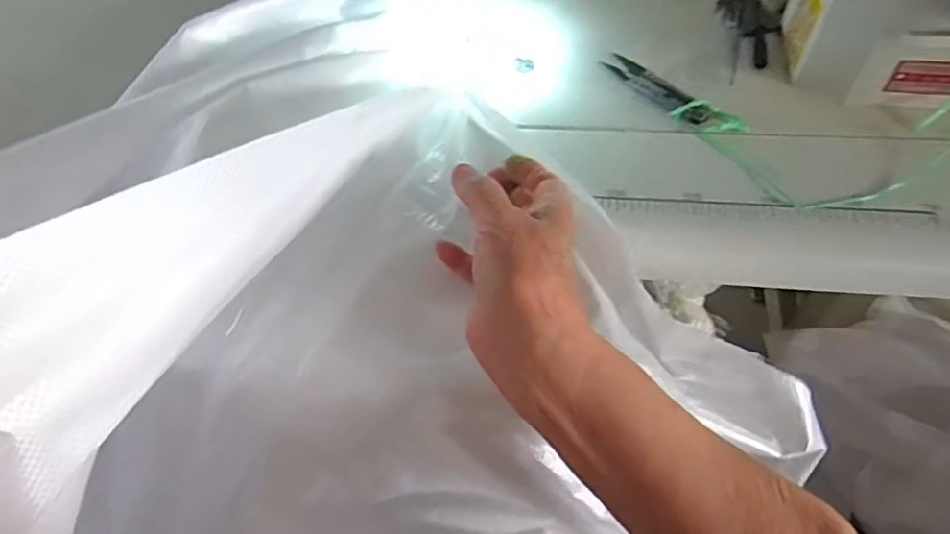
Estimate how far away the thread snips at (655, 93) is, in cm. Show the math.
Opposite edges: (601, 61), (702, 123)
Actual size ≈ 9.0 cm
Size in the image = sqrt((702 - 601)^2 + (123 - 61)^2) = 119 px
Focal length ≈ 610 px
Distance = focal length * actual size / size in the image = 610 * 9.0 / 119 = 46.1 cm
